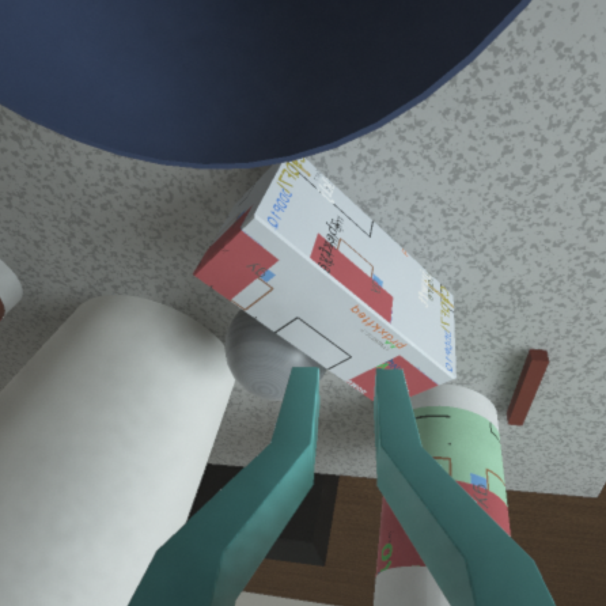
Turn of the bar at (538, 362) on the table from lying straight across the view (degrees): 83
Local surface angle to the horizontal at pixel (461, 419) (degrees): 90
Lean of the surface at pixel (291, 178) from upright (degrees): 0
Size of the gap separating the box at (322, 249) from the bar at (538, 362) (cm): 5.5
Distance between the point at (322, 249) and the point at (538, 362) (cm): 13.7
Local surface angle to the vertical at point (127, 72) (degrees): 16
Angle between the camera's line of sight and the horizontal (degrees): 43
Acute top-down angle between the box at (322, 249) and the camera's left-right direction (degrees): 40
